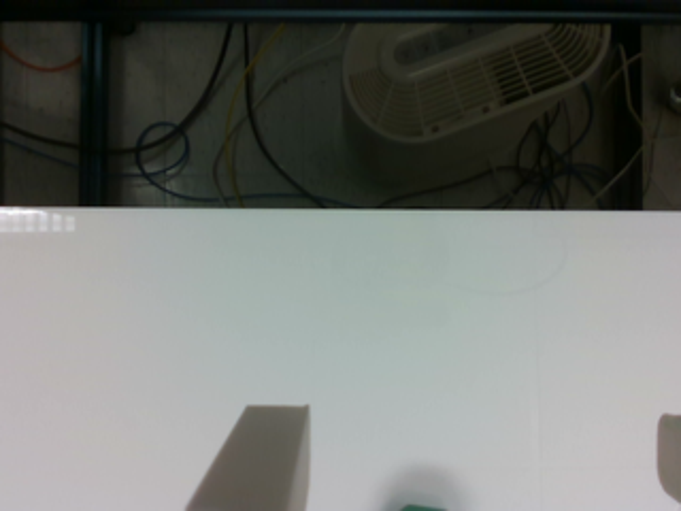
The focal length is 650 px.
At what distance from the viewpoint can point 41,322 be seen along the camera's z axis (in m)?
0.45

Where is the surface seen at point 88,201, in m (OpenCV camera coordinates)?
(-0.542, -0.114, 1.404)

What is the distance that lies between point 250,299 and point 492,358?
6.68 inches

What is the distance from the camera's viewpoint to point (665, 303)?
443mm

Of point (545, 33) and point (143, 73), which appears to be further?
point (143, 73)

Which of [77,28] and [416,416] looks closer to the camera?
[416,416]

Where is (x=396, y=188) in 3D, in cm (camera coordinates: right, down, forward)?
(11.9, -14.3, 140.9)

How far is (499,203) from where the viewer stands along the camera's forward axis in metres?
1.39

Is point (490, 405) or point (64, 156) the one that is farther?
point (64, 156)

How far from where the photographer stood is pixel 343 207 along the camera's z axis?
1.42 m

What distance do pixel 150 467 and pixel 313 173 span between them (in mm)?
1025

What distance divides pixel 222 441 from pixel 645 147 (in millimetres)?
1208

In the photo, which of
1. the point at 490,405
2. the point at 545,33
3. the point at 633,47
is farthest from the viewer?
the point at 633,47

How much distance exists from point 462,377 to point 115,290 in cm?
24.2

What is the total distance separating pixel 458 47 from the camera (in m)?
0.97

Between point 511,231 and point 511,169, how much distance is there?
0.99m

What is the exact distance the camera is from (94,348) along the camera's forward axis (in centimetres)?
44.4

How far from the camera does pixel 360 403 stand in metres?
0.44

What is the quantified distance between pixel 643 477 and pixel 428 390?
0.505ft

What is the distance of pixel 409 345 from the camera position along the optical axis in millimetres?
444

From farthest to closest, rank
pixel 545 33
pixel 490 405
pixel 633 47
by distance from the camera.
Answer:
pixel 633 47
pixel 545 33
pixel 490 405

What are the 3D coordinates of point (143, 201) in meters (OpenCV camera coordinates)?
(-0.434, -0.117, 1.433)

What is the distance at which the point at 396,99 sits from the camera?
0.97 metres
